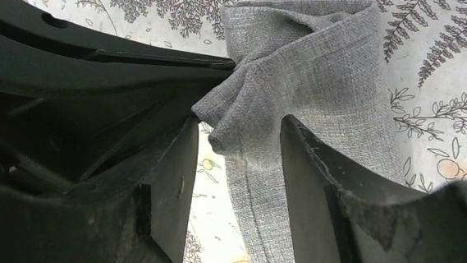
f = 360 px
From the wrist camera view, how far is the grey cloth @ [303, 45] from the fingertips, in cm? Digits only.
4.1
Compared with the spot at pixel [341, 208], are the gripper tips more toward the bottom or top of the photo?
top
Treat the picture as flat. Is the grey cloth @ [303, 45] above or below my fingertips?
above
